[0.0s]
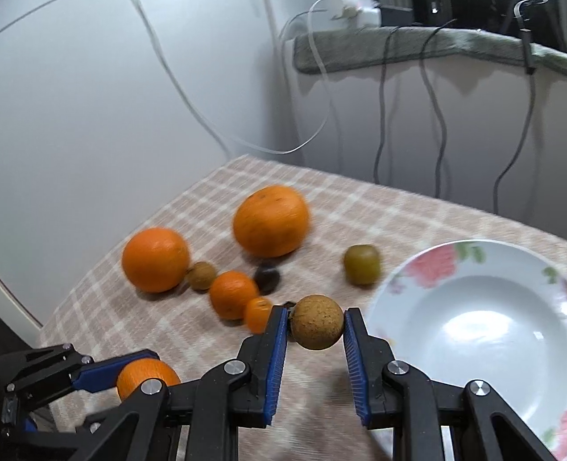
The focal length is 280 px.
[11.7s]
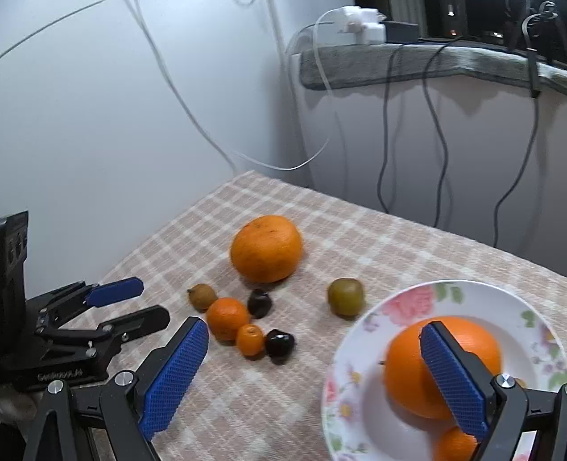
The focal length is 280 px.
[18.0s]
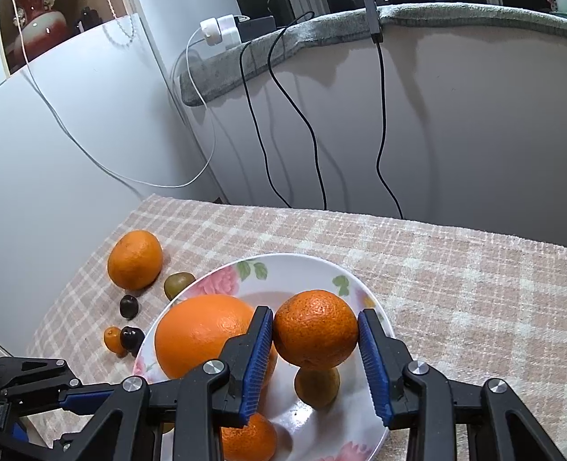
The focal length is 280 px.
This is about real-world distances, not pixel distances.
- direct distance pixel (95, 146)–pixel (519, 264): 627 mm.
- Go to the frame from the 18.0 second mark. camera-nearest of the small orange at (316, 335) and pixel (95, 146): The small orange at (316, 335).
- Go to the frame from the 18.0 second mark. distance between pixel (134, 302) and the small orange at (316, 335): 237 mm.
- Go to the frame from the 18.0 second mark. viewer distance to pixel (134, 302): 258 mm.
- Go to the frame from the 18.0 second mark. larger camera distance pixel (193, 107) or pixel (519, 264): Pixel (193, 107).
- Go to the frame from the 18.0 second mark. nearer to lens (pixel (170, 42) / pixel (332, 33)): Pixel (332, 33).
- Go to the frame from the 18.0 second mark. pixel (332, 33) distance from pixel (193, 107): 331 mm.
